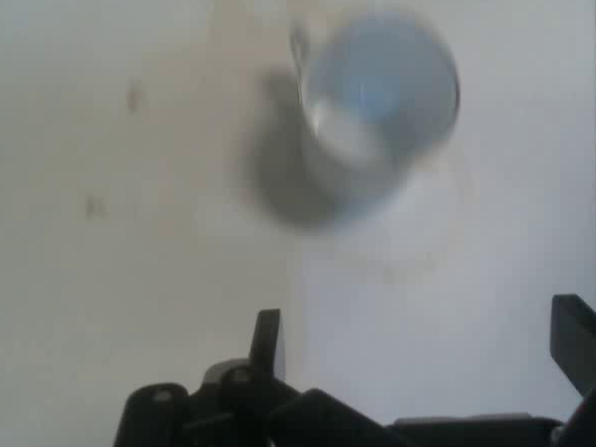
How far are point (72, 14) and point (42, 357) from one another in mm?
220

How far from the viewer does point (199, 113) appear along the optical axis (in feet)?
1.29

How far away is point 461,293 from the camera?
37.5 cm

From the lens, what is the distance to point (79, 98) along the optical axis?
391 millimetres

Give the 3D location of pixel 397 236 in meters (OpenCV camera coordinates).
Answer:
(0.062, 0.008, 0.381)

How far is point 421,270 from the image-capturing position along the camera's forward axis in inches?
14.83

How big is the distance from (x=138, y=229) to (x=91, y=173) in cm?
4.7

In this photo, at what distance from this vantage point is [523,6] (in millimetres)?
423

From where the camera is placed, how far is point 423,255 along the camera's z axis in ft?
1.24

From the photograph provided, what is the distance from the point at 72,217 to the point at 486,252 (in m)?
0.26

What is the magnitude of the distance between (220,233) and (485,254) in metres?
0.17

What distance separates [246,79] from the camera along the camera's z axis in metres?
0.40

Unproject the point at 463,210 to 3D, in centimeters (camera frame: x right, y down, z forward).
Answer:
(10.6, -0.8, 38.7)

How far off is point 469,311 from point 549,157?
0.384 feet

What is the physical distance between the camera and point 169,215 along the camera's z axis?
1.236 feet

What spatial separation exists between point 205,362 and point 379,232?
132 millimetres

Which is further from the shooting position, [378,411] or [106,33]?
[106,33]

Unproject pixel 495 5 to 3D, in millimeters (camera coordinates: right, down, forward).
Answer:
(137, -151, 422)

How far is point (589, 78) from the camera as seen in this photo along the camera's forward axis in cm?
41.3
